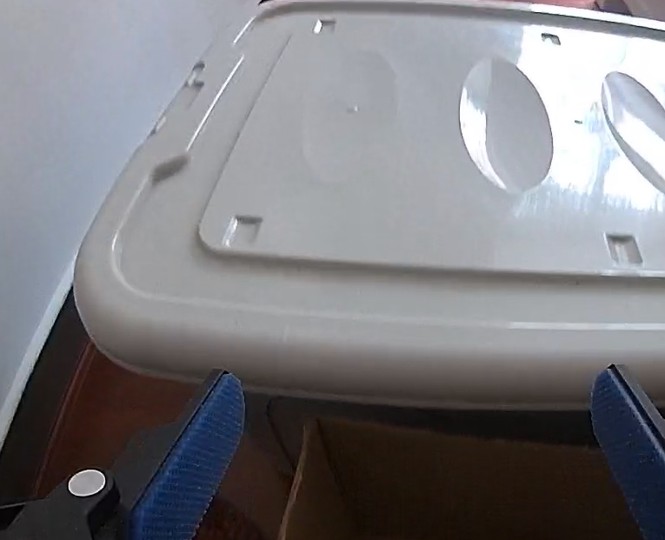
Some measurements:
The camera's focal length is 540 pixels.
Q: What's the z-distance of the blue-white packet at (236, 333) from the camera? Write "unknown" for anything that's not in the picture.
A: unknown
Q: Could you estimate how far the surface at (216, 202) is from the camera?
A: Looks like 12.9 inches.
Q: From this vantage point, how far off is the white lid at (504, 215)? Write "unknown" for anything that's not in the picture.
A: It's 11.9 inches away.
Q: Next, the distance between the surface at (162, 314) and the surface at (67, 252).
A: Somewhere around 18.4 inches.
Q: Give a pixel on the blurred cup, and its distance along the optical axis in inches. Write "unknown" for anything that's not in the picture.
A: unknown
